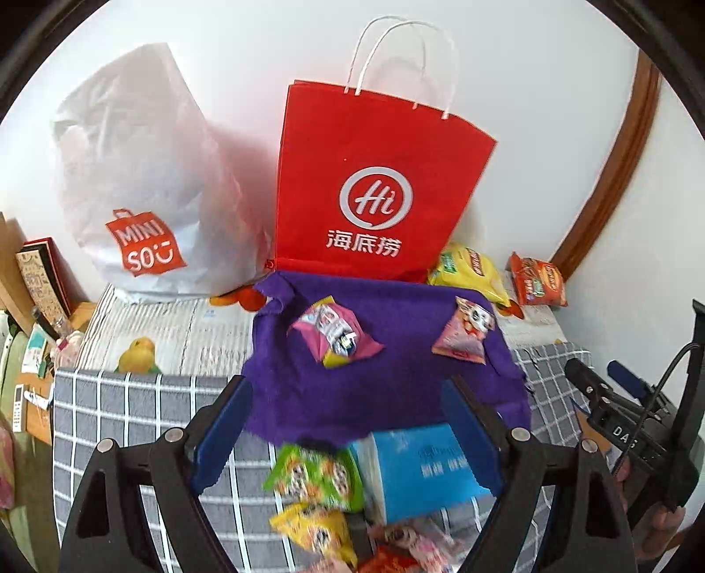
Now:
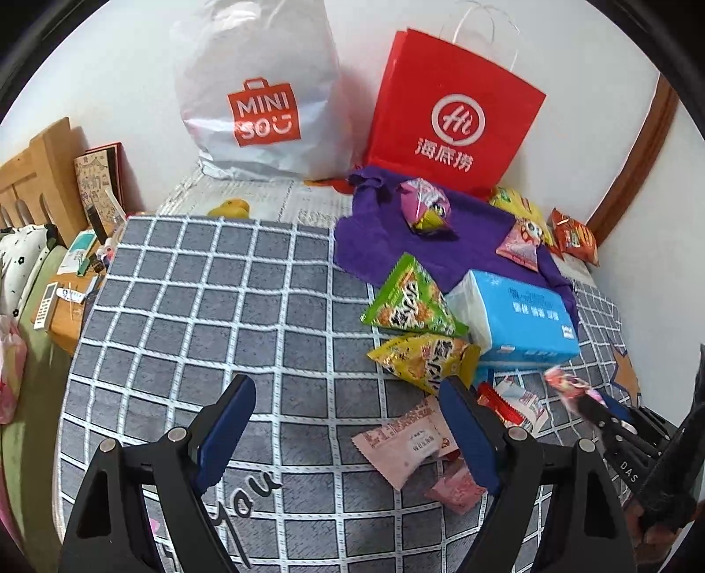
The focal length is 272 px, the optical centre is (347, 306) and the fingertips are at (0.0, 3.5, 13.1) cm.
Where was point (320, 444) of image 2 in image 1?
out of view
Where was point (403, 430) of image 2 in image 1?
out of view
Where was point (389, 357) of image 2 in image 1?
[286, 527]
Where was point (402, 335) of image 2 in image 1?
[301, 506]
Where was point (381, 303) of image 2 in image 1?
[275, 479]
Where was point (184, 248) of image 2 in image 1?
[104, 410]
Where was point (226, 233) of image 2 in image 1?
[133, 395]
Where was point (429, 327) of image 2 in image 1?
[321, 504]
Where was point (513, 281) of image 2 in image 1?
[430, 431]
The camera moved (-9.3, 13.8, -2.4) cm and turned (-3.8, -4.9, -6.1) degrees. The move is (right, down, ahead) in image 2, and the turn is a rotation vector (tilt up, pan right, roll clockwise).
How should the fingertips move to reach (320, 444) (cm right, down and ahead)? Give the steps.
In image 1: out of view, so can't triangulate
Depth by eye ≈ 18.1 cm
Right of the camera ≈ -2.0 cm
Down from the camera ≈ 10.1 cm
From the fingertips = (right, down, depth) - fingertips = (-2.0, 10.1, 18.1) - (0.0, 3.5, 13.1) = (-2.0, 6.6, 5.0) cm
Would closing now pinch that exact spot? no
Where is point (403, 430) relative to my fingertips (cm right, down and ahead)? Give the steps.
In image 1: out of view, so can't triangulate
Depth by eye ≈ 18.8 cm
Right of the camera ≈ 4.2 cm
Down from the camera ≈ 9.4 cm
From the fingertips = (right, down, depth) - fingertips = (4.2, 9.4, 18.8) - (0.0, 3.5, 13.1) = (4.2, 5.9, 5.7) cm
Would closing now pinch that exact spot? no
